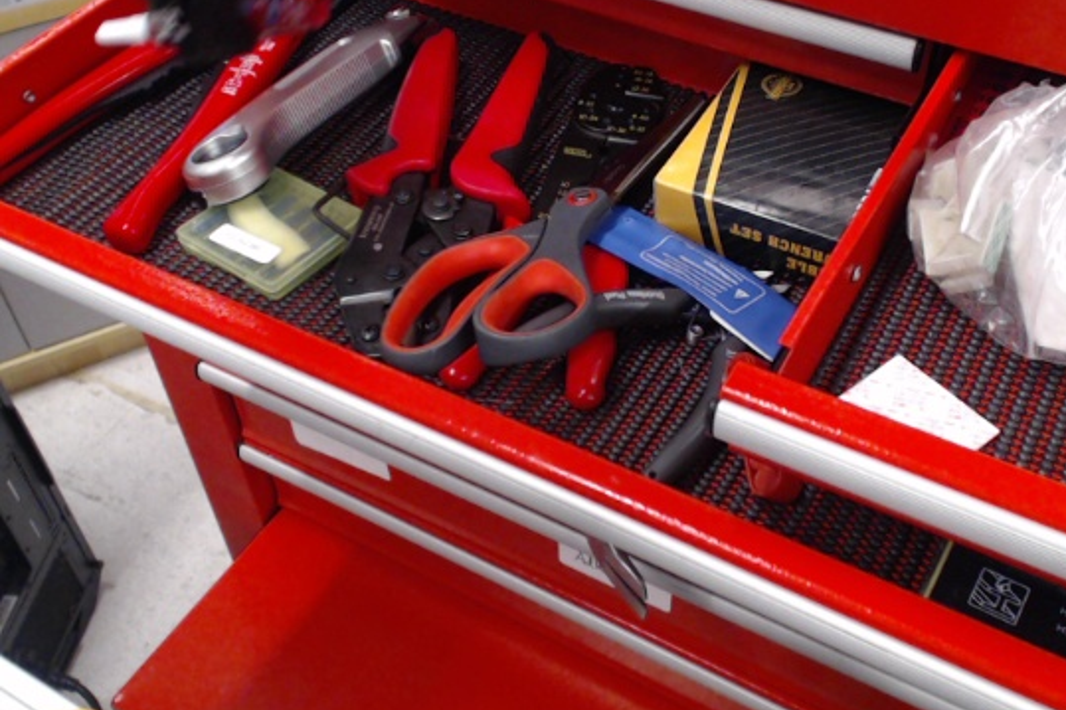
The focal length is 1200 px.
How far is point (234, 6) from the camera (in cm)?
41.9
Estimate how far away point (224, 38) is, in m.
0.434
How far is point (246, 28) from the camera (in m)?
0.430
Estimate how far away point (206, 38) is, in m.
0.432
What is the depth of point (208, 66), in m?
0.441
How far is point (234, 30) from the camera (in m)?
0.425
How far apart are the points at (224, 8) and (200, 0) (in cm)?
0.8
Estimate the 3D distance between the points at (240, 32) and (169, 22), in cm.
4.2
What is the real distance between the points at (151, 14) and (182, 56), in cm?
4.7
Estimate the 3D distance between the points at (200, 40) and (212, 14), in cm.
1.2
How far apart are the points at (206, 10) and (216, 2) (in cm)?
1.4
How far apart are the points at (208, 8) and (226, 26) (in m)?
0.009
